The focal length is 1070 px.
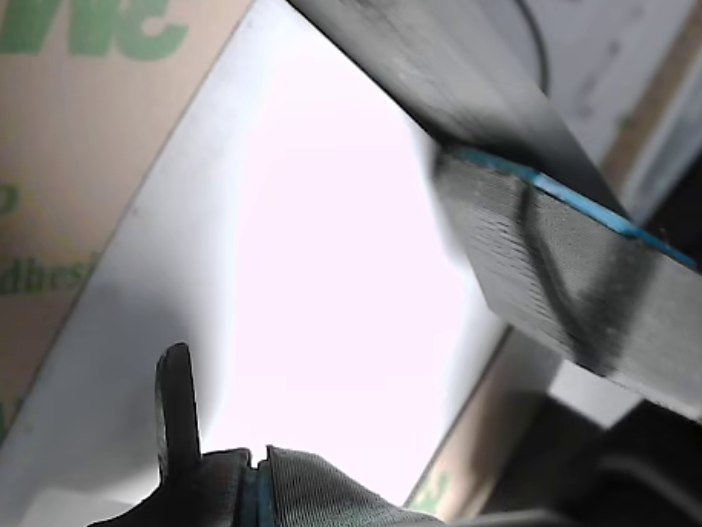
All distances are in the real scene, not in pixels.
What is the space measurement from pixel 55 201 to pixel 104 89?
0.48 inches

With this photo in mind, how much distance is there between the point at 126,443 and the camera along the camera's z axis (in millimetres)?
127

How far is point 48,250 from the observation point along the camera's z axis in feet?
0.339

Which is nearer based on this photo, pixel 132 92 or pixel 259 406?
pixel 132 92

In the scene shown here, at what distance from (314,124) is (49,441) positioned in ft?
0.163

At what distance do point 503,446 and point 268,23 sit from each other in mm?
123

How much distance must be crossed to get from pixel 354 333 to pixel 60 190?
0.063 m

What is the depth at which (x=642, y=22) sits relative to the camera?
6.344ft

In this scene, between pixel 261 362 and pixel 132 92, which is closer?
pixel 132 92

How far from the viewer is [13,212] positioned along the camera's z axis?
0.321 ft

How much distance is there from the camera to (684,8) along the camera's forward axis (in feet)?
6.478

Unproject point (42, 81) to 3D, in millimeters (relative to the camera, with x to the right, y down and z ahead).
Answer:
(-29, -17, 94)

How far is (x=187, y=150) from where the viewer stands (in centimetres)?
11.4

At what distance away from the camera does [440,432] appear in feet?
0.623

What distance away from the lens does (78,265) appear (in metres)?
0.108

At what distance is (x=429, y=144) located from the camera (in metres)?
0.149

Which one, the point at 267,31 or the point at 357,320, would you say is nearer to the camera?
the point at 267,31

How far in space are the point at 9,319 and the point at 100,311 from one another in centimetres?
1.3

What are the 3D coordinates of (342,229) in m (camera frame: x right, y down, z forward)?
(-0.001, -0.005, 0.141)

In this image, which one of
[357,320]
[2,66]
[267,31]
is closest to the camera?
[2,66]

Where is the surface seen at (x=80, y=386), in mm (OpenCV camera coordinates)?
(-31, 14, 116)

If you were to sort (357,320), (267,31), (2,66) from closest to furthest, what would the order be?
(2,66) < (267,31) < (357,320)
